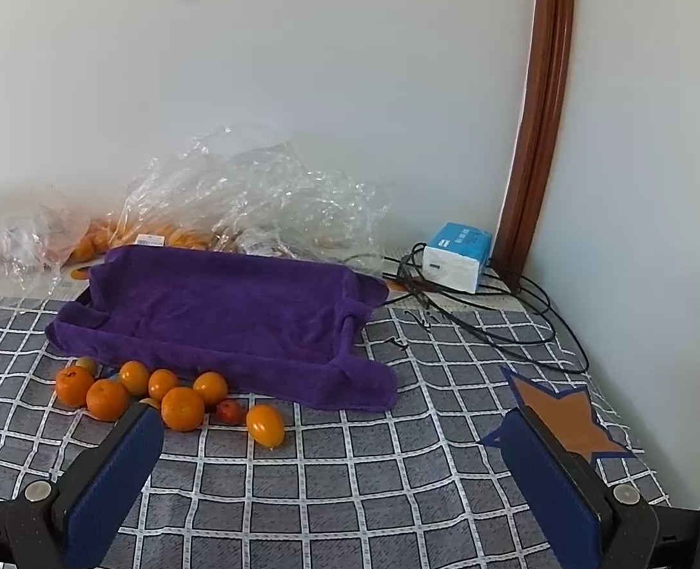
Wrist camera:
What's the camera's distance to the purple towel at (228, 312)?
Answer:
Around 46.5 centimetres.
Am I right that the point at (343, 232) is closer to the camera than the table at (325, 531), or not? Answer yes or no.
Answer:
No.
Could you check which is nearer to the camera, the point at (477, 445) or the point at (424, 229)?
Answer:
The point at (477, 445).
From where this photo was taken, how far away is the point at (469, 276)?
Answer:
Around 57.3 centimetres.
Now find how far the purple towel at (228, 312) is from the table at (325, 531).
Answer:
Around 29.1 centimetres.
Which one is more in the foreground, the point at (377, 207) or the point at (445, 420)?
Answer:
The point at (445, 420).
